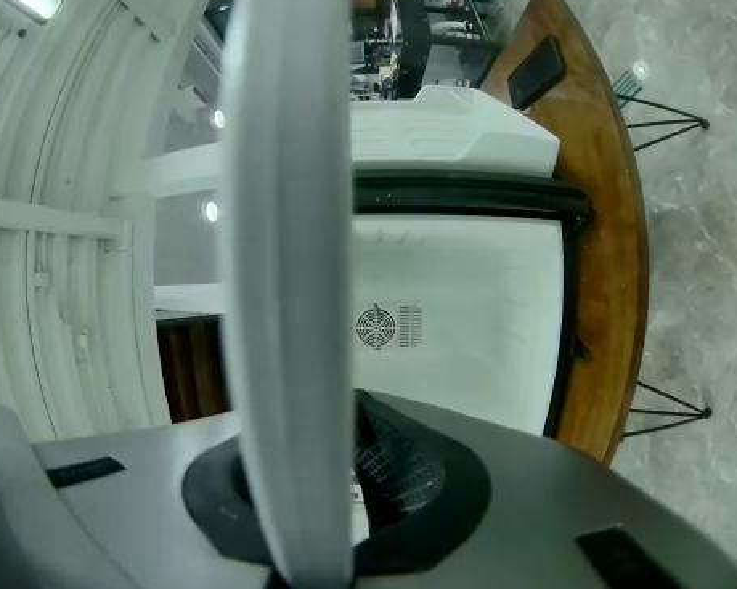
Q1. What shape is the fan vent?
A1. Round

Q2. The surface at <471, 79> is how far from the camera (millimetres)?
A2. about 1229 mm

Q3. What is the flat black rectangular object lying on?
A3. The wooden tabletop

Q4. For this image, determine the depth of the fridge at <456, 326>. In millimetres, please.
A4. about 515 mm

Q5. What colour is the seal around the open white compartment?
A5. The seal is black.

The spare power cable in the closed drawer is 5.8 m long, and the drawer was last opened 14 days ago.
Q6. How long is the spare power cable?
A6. The spare power cable is 5.8 m long.

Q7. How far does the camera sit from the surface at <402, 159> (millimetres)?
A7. about 255 mm

